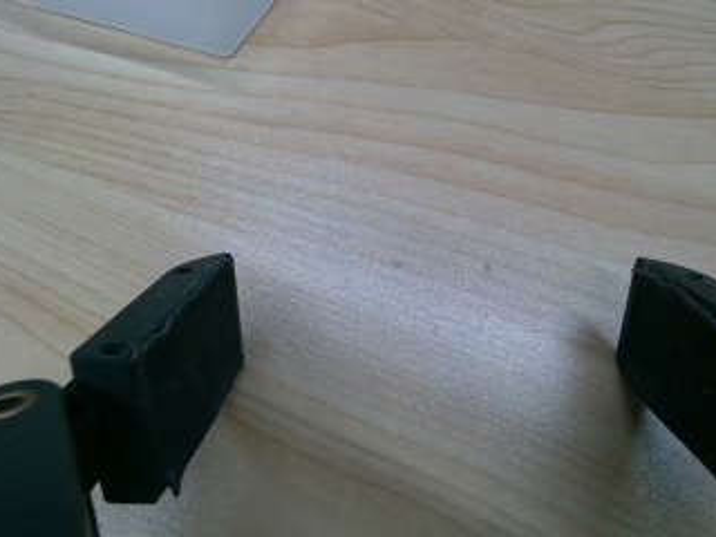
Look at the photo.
Input: Is the point at (509, 157) further back in the scene than the point at (424, 43)? Write 1 for yes and 0 for no.
Output: 0
Input: how far away is the point at (162, 41) from the camera in this shot
Roughly is fine.
Output: Close to 150 mm.
Input: Camera-to-point at (274, 121) range? Roughly is fine.
Output: The point at (274, 121) sits about 133 mm away.
Input: Give an estimate of the distance between the point at (162, 41) and the point at (274, 121). Roughly is fine.
Output: It comes to 49 mm.
Input: Where along the depth axis is the point at (334, 50), counting from the camera? Roughly is fine.
Output: Maybe 145 mm.
Input: Where along the depth axis is the point at (251, 350), counting from the camera? Roughly is fine.
Output: It's roughly 104 mm from the lens.
Input: Find the depth of the point at (271, 334). Roughly is fine.
Output: I'd estimate 105 mm.
